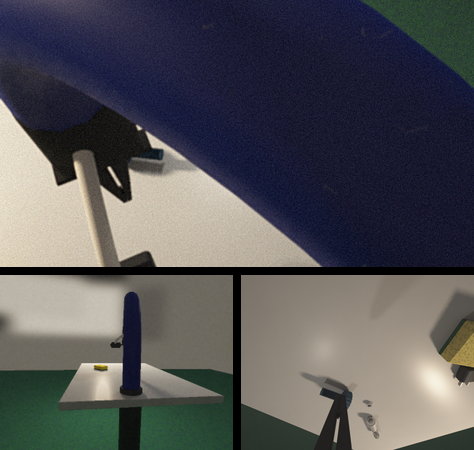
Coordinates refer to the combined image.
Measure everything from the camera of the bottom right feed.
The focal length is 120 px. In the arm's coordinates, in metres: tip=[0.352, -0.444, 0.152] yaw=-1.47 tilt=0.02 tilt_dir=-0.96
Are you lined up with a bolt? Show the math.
Bolt: at (333, 394)
Where the gripper would land: (346, 352)
Offset right in the image ≈ -0.028 m
Offset up in the image ≈ -0.080 m
Image right, in the arm's axes = (cos(yaw), sin(yaw)) = (cos(-1.47), sin(-1.47)) = (0.101, -0.995)
Image up, in the arm's axes = (-sin(yaw), cos(yaw)) = (0.995, 0.101)
Move = offset right × image right + offset up × image up = -0.028 × (0.101, -0.995) + (-0.080) × (0.995, 0.101) = (-0.082, 0.020) m
New position = tip + move = (0.352, -0.444) + (-0.082, 0.020) = (0.270, -0.424) m
Length of the move = √((-0.082)² + 0.020²) = 0.084 m
Lined up (within 0.02 m)? 0.084 ≥ 0.02, so no
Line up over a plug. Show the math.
Plug: at (465, 375)
Where the gripper would land: (346, 352)
Offset right in the image ≈ 0.201 m
Offset up in the image ≈ -0.033 m
Image right, in the arm's axes = (cos(yaw), sin(yaw)) = (cos(-1.47), sin(-1.47)) = (0.101, -0.995)
Image up, in the arm's axes = (-sin(yaw), cos(yaw)) = (0.995, 0.101)
Move = offset right × image right + offset up × image up = 0.201 × (0.101, -0.995) + (-0.033) × (0.995, 0.101) = (-0.013, -0.203) m
New position = tip + move = (0.352, -0.444) + (-0.013, -0.203) = (0.339, -0.647) m
Length of the move = √((-0.013)² + (-0.203)²) = 0.203 m
Lined up before the move (within 0.02 m)? 0.203 ≥ 0.02, so no
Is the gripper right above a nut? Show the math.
Nut: at (369, 404)
Where the gripper would land: (346, 352)
Offset right in the image ≈ 0.044 m
Offset up in the image ≈ -0.134 m
Image right, in the arm's axes = (cos(yaw), sin(yaw)) = (cos(-1.47), sin(-1.47)) = (0.101, -0.995)
Image up, in the arm's axes = (-sin(yaw), cos(yaw)) = (0.995, 0.101)
Move = offset right × image right + offset up × image up = 0.044 × (0.101, -0.995) + (-0.134) × (0.995, 0.101) = (-0.129, -0.057) m
New position = tip + move = (0.352, -0.444) + (-0.129, -0.057) = (0.223, -0.501) m
Length of the move = √((-0.129)² + (-0.057)²) = 0.141 m
Lined up (within 0.02 m)? 0.141 ≥ 0.02, so no
